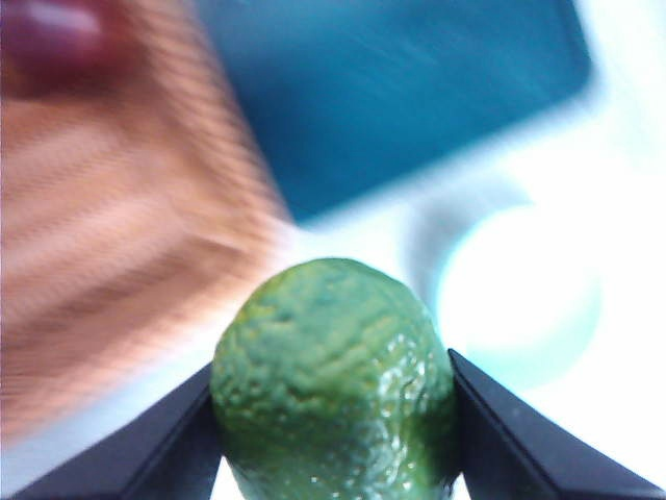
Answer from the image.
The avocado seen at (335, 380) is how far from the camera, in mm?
80 millimetres

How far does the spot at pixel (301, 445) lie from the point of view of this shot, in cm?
8 centimetres

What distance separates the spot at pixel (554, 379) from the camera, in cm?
37 centimetres

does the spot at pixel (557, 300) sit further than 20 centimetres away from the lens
Yes

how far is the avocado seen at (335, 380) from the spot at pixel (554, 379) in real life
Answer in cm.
34 centimetres

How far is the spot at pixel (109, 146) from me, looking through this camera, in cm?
27 centimetres

